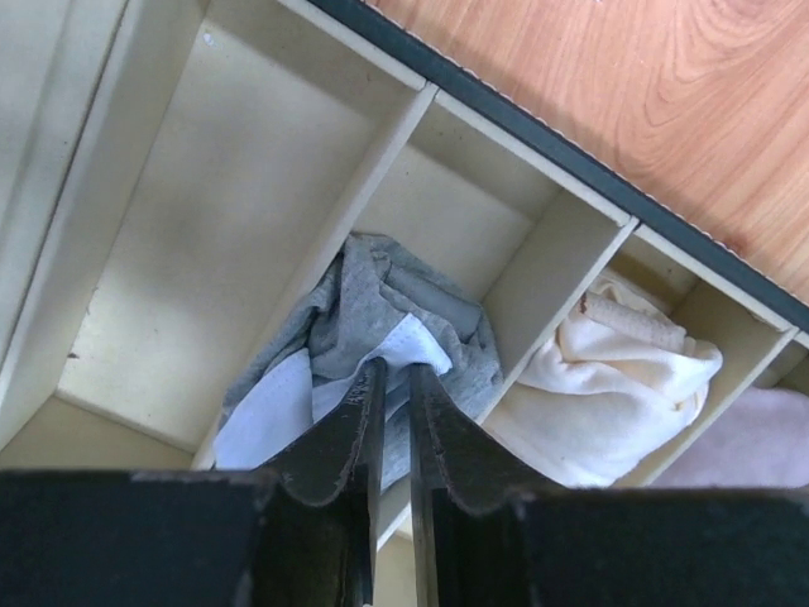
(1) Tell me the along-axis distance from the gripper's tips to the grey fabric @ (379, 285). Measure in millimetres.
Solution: The grey fabric: 9 mm.
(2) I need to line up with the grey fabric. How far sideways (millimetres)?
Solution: About 4 mm to the left.
